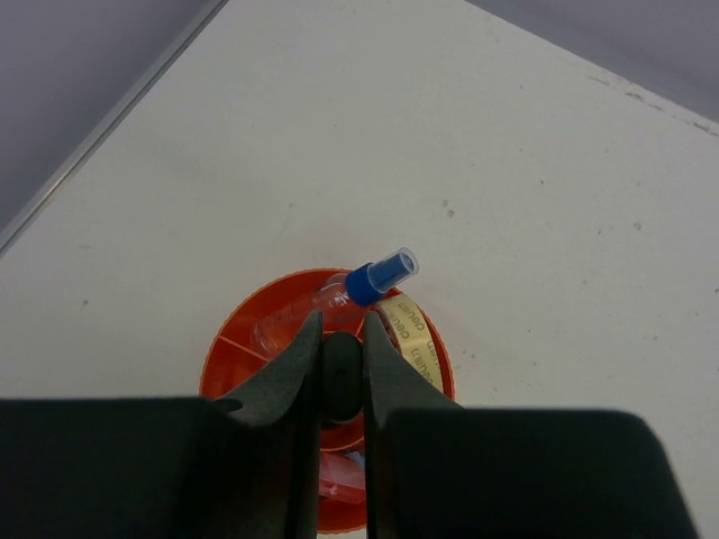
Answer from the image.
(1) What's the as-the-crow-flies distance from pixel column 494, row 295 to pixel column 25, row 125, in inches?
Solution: Close to 16.8 in.
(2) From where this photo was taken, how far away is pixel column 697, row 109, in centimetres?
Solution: 46.5 cm from the camera.
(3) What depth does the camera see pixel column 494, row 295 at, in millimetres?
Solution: That's 376 mm.
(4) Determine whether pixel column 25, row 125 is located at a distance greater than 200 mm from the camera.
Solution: Yep.
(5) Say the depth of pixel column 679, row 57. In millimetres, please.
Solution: Estimated at 453 mm.
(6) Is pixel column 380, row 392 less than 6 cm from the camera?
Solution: Nope.
